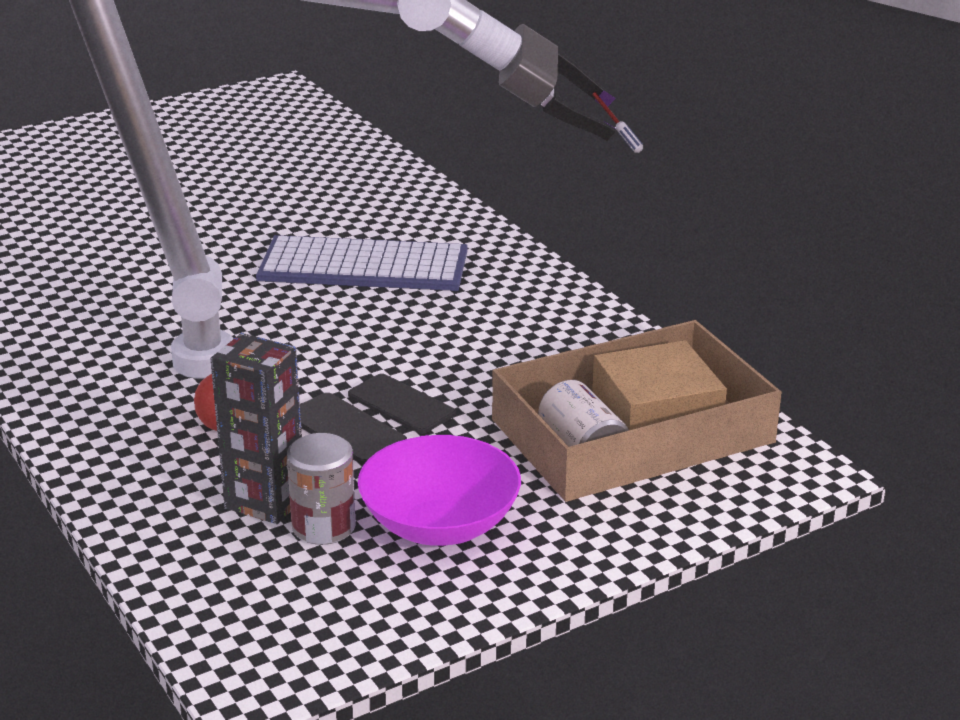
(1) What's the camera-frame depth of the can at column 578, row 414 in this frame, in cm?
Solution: 198 cm.
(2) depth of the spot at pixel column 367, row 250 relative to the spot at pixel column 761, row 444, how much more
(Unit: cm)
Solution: 43 cm.
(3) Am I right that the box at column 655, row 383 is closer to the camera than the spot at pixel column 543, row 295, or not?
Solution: Yes.
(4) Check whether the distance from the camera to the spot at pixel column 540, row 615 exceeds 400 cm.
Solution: No.
